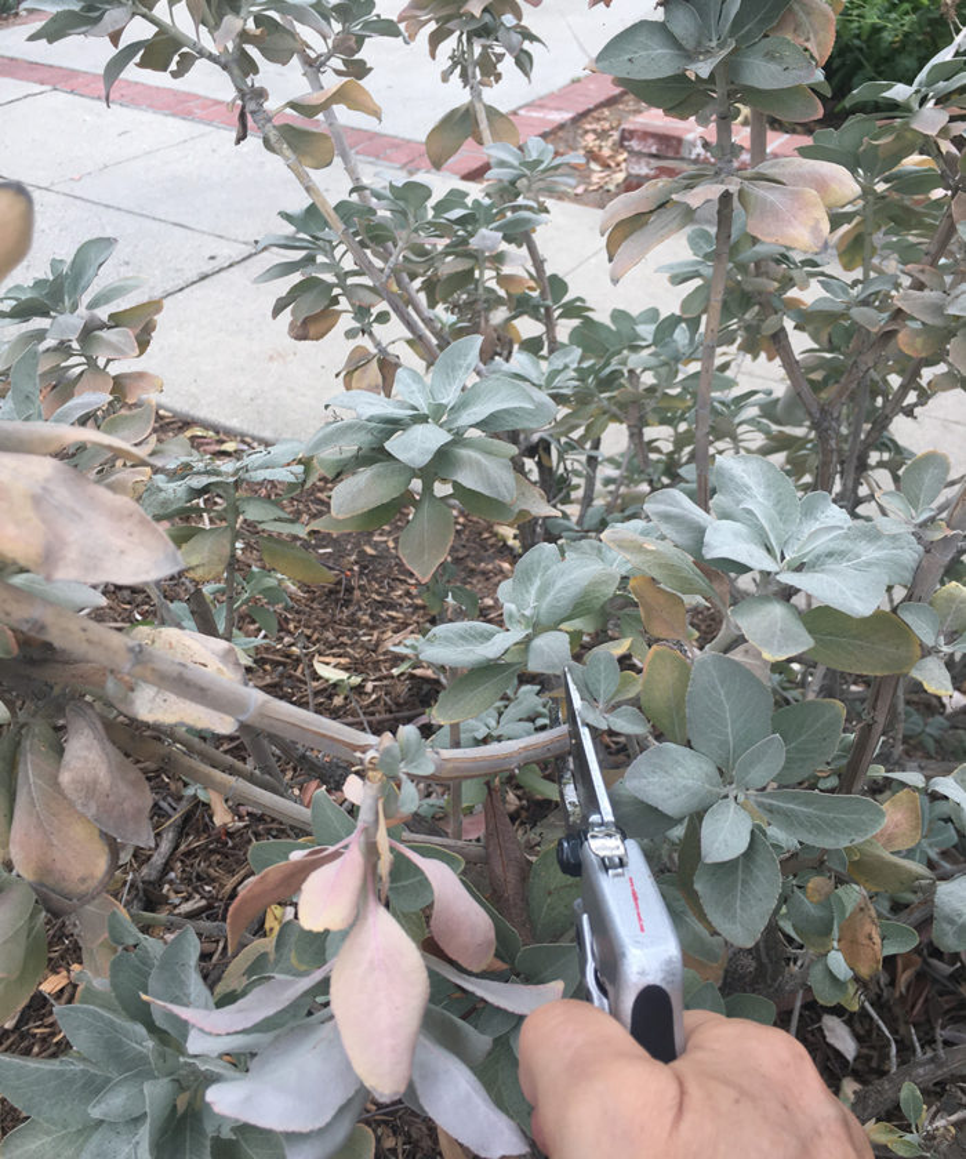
Point column 72, row 507 or point column 759, row 483: which one is farther away from the camera? That would be point column 759, row 483.
What's the depth to the pink tinged leaf at column 380, row 1001? Measure in millimeters. About 439 millimeters from the camera.
Is it the case that point column 21, row 404 lies farther from the camera than point column 98, row 562? (yes/no) Yes.
The pruning shears at column 618, row 907 — depth? Measure in millimeters. About 497 millimeters.
What is the distance between the pink tinged leaf at column 380, row 1001 and the pruning shears at column 618, row 907, measured point to point? Measure in millimeters. Straight line: 94 millimeters.
